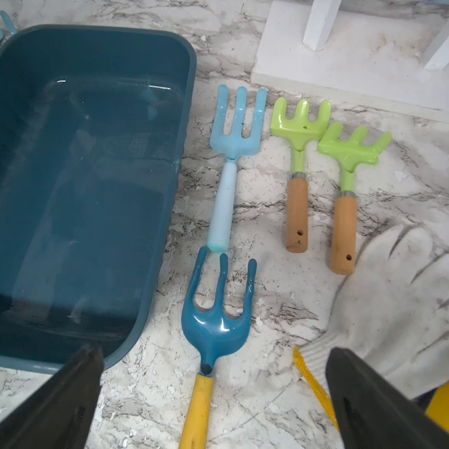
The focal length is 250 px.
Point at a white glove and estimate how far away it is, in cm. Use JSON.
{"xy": [402, 296], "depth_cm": 25.5}
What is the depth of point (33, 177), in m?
0.319
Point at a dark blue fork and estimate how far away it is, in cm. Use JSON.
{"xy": [211, 330], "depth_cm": 25.0}
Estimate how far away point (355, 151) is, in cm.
30.8
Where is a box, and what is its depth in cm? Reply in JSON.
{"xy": [21, 195], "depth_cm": 31.2}
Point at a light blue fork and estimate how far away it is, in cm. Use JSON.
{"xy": [229, 163], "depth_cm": 30.2}
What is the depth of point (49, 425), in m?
0.067
